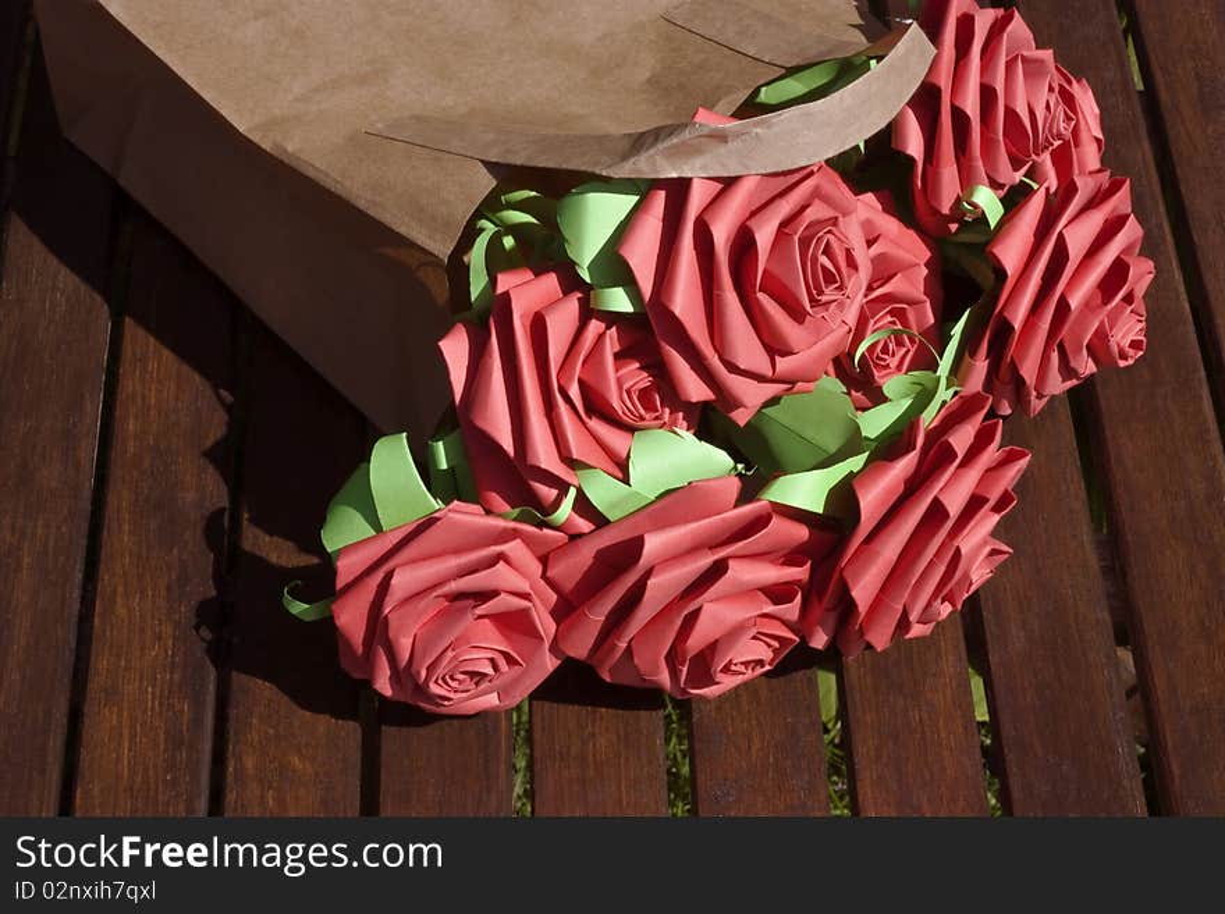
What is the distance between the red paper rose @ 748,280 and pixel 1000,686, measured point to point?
0.258 m
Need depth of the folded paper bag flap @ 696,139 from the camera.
0.707 m
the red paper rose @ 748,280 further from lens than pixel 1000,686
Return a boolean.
False
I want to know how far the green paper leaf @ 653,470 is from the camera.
0.741 m
